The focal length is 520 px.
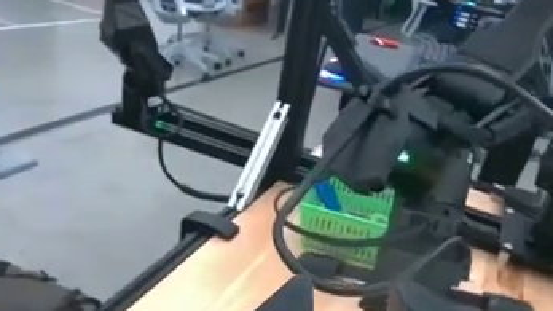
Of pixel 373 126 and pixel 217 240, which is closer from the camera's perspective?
pixel 373 126

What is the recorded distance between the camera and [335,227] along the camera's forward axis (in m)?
0.55

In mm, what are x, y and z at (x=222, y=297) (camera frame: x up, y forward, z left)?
(-133, 477, 50)

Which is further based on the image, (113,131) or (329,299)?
(113,131)

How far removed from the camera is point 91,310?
42.5 cm

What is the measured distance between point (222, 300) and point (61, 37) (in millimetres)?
4220

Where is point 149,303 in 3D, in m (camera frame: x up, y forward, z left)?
(-0.132, 0.455, 0.113)

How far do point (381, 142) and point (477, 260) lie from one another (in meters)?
0.34

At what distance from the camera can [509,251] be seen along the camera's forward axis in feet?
1.95

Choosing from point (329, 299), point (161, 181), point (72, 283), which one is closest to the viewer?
point (329, 299)

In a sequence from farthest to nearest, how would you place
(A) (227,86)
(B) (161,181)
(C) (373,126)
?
1. (A) (227,86)
2. (B) (161,181)
3. (C) (373,126)

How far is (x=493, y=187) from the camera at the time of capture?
754mm

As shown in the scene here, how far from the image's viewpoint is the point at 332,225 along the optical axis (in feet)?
1.81

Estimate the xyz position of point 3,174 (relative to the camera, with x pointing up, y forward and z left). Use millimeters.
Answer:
(-30, 779, 397)

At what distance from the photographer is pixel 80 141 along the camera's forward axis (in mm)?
2626

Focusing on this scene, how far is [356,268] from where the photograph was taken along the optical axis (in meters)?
0.41

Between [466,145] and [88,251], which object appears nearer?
[466,145]

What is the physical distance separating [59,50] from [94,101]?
3.353 ft

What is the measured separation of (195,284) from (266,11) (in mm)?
4820

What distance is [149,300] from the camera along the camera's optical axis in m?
0.46

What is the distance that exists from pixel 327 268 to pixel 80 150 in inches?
92.16

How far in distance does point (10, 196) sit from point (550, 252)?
200.5 centimetres

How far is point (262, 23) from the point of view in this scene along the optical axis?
5.12 meters
